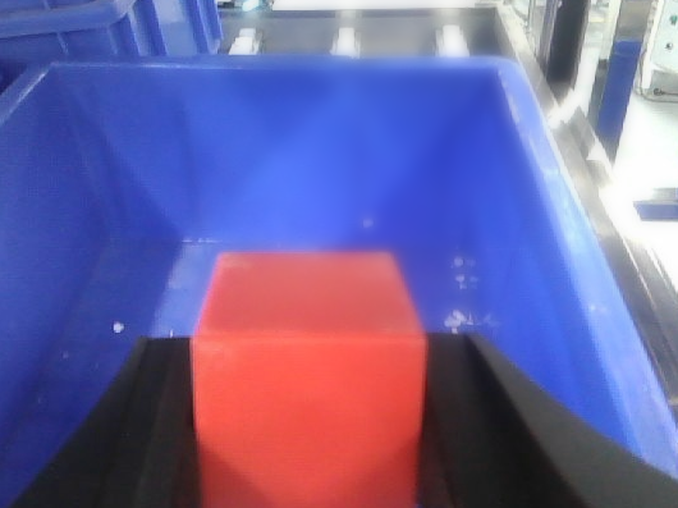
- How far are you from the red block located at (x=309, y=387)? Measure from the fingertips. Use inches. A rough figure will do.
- 1 in
